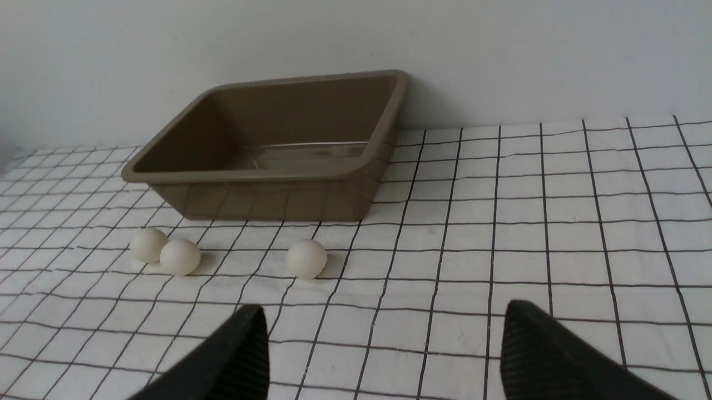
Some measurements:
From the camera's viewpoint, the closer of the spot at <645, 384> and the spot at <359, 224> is the spot at <645, 384>.
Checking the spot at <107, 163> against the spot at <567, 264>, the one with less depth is the spot at <567, 264>.
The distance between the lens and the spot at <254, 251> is 55.5 centimeters.
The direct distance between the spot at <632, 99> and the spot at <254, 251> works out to 46.5 centimeters.
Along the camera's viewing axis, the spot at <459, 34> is 58.8 centimeters out.
